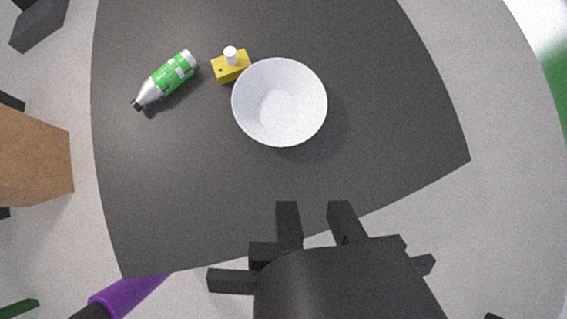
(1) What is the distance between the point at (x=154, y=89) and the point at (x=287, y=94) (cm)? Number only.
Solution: 27.6
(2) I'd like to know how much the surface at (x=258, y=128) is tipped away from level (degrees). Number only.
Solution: 52
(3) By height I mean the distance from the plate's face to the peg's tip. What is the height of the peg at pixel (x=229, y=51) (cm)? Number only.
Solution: 3.7
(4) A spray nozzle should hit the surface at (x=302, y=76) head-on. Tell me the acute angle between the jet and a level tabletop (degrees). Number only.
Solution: 36
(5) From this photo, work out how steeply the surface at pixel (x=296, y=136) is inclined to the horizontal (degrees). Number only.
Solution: 54
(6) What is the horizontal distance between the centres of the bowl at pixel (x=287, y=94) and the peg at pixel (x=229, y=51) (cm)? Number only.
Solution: 13.6
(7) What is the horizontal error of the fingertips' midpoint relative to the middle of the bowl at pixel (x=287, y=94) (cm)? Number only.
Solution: 17.6
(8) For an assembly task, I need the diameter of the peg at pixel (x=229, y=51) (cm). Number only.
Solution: 2.4
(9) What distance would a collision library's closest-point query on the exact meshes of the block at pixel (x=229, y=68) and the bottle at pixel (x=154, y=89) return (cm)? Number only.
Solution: 2.7
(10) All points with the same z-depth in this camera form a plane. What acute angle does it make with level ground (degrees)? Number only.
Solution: 10
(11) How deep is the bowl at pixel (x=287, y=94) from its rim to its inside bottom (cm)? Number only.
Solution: 5.8
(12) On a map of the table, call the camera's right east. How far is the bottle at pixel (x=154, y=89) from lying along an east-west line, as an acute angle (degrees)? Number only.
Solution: 43
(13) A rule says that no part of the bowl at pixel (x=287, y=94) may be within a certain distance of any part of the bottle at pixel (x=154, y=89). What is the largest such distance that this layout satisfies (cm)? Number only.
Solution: 10.4
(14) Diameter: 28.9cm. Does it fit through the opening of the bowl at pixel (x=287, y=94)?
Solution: nope
